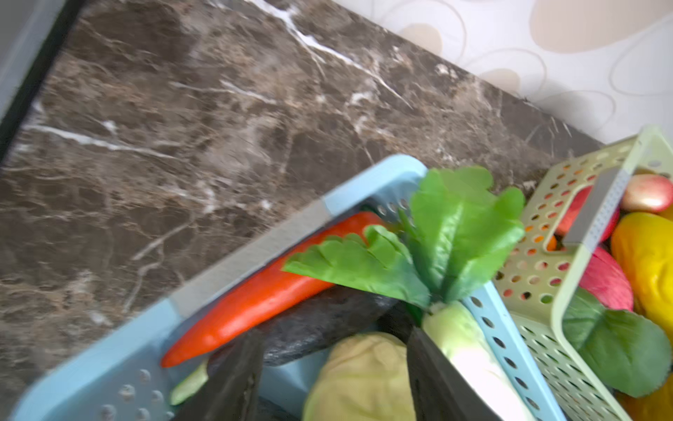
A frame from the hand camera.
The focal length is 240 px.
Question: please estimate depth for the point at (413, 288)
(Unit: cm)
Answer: ~14.9 cm

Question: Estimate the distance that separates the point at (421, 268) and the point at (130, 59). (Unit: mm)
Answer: ~262 mm

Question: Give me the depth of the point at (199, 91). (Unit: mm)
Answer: ~194 mm

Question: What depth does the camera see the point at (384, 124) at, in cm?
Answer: ~23.3 cm

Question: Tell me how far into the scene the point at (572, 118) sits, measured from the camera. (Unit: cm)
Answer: ~30.7 cm

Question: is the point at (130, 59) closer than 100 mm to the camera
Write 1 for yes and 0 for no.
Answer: 0

